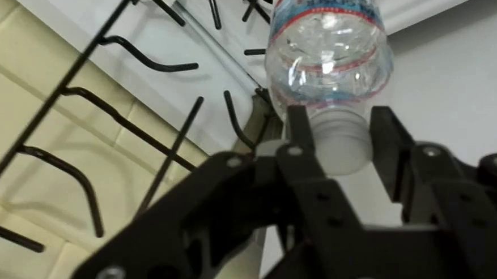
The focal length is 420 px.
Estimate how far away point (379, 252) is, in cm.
8.0
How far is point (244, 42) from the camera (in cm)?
57.7
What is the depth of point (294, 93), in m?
0.19
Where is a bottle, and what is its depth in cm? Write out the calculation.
Position in the image: (327, 52)
Opposite edges: (269, 39), (392, 54)
Size in the image = sqrt((392 - 269)^2 + (54 - 39)^2) = 124 px
True size: about 6.0 cm
Distance = focal length * true size / size in the image = 420 * 6.0 / 124 = 20.3 cm
